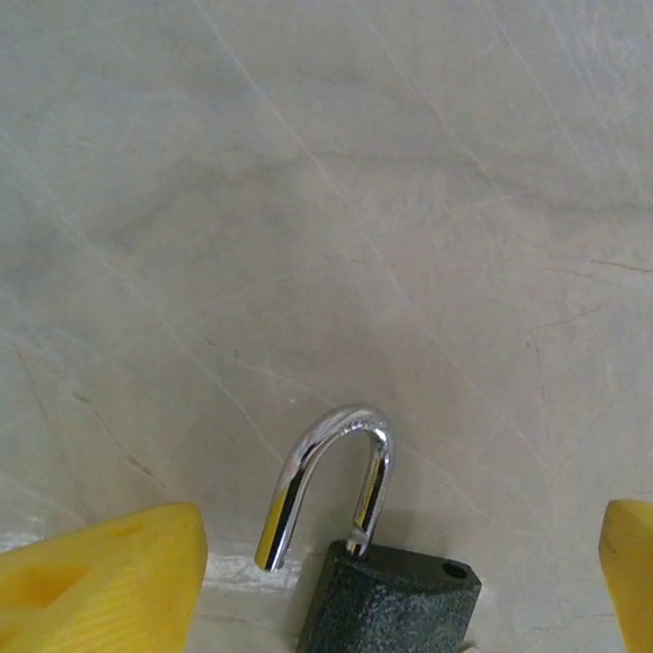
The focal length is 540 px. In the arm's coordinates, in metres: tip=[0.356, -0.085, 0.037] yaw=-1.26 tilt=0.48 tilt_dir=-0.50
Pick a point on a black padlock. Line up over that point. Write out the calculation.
Black padlock: pixel (384, 599)
Where the gripper would land: (372, 491)
Error right in the image ≈ -0.001 m
Error up in the image ≈ -0.016 m
Image right, in the arm's axes = (cos(yaw), sin(yaw)) = (cos(-1.26), sin(-1.26)) = (0.306, -0.952)
Image up, in the arm's axes = (-sin(yaw), cos(yaw)) = (0.952, 0.306)
Move = error right · image right + error up · image up = -0.001 · (0.306, -0.952) + (-0.016) · (0.952, 0.306) = (-0.016, -0.004) m
Goal = tip + move = (0.356, -0.085) + (-0.016, -0.004) = (0.340, -0.089) m
Length of the move = √((-0.016)² + (-0.004)²) = 0.016 m
Lined up to begin with (within 0.02 m)? 0.016 < 0.02, so yes
